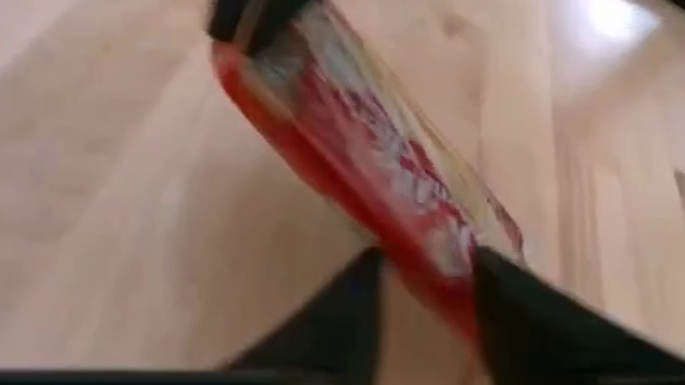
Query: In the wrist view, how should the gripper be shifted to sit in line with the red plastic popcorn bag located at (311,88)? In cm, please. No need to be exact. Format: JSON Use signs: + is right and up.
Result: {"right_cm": -2, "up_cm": 4}
